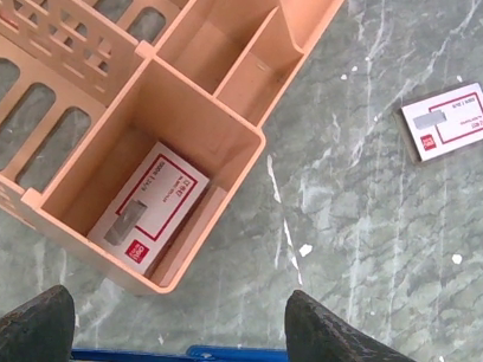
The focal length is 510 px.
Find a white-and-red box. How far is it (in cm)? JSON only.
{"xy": [152, 209], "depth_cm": 28.3}
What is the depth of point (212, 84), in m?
0.312
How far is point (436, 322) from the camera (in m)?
0.336
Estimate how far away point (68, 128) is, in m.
0.294
